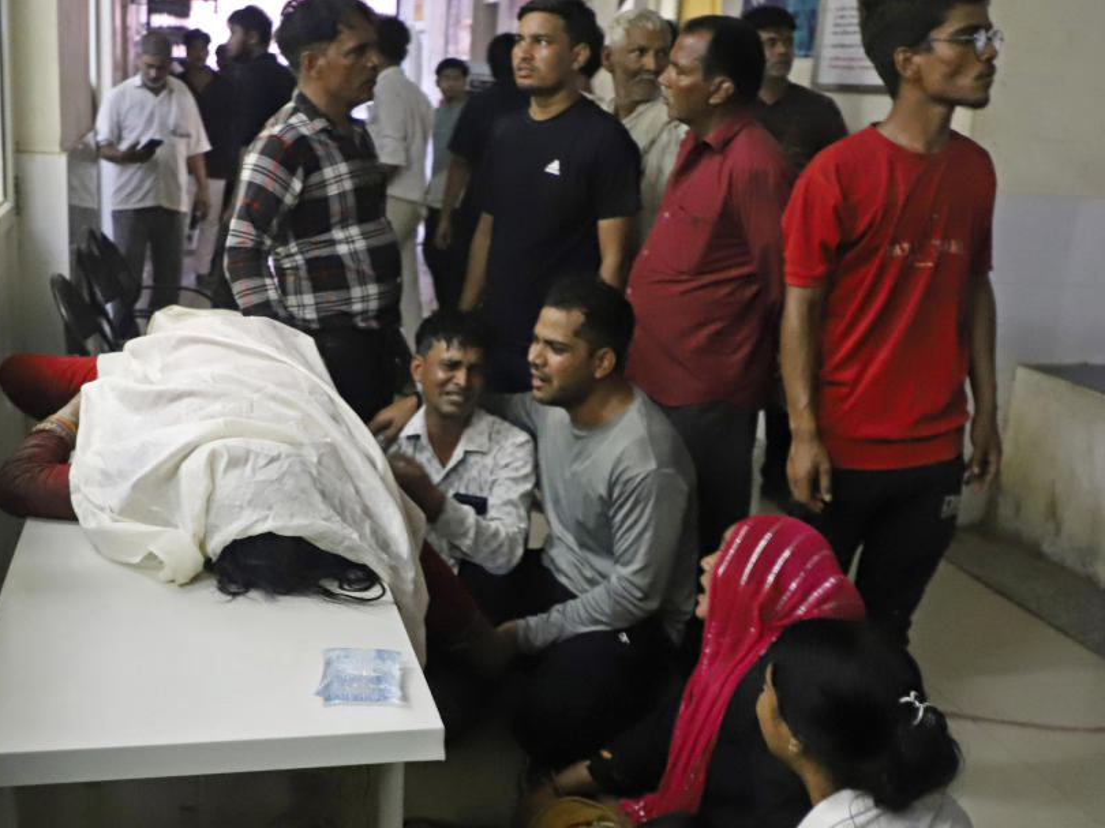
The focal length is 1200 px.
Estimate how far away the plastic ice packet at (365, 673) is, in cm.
137.8
